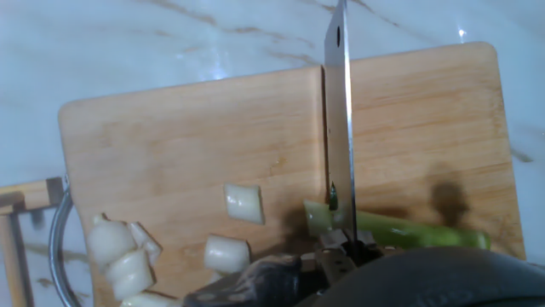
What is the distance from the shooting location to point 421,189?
300 millimetres

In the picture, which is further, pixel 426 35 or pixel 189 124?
pixel 426 35

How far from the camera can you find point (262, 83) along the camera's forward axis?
29.0 centimetres

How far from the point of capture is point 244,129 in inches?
11.38

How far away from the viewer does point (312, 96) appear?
293 mm

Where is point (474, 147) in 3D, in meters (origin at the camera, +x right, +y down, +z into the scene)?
(0.153, -0.006, 0.302)

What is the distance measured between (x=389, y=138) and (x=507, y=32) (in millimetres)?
141

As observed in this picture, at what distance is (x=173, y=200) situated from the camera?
28.6 centimetres

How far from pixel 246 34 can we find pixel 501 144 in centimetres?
21.9

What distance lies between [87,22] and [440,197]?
306 millimetres

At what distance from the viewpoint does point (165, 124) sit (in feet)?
0.933

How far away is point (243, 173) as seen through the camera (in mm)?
289

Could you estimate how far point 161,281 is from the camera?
28.5 centimetres

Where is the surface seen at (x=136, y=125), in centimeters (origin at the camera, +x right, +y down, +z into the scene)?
(-10.4, -2.2, 28.3)

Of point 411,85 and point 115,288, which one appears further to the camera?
point 411,85

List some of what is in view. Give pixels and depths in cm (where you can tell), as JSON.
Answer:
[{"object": "knife", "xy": [339, 128]}, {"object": "cutting board", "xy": [170, 145], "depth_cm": 28.5}, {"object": "pale green scallion stalk", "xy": [400, 228], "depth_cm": 28.2}]

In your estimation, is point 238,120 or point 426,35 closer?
point 238,120

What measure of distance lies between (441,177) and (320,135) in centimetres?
10.0
